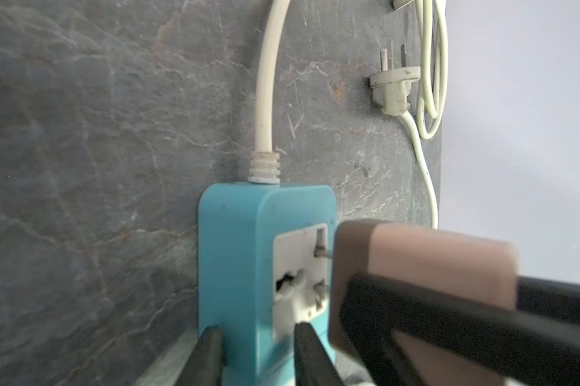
Q1. The gripper tips — how far from the teal socket strip at (x=233, y=265)? Give it in inches. Round it.
A1. about 1 inch

Q2. Is the plug at (x=422, y=269) further left than the gripper is? Return a boolean.
A2. false

Q3. Based on the hand-eye camera, up or down to aim at the plug at (x=422, y=269)?
A3. up

